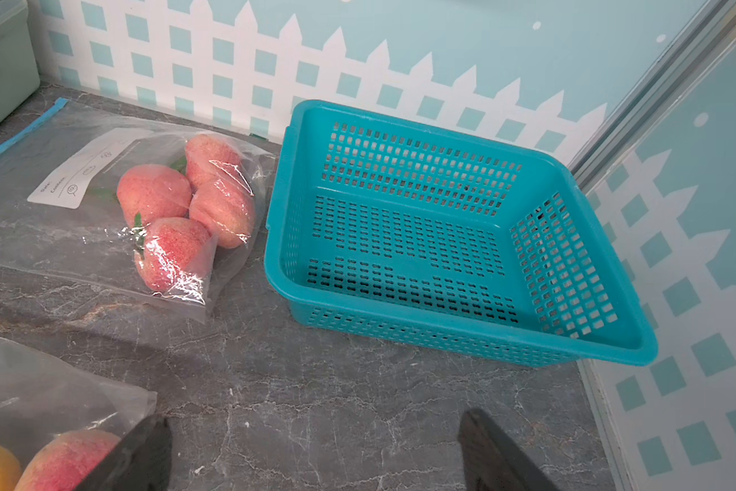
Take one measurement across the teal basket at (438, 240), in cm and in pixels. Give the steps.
True span ≈ 36.5 cm
Edge pixels: (270, 205), (622, 269)
Apparent span = sqrt((622 - 270)^2 + (269 - 205)^2) = 358 px
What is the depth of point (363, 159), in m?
0.504
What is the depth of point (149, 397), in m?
0.326
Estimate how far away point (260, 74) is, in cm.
54.9
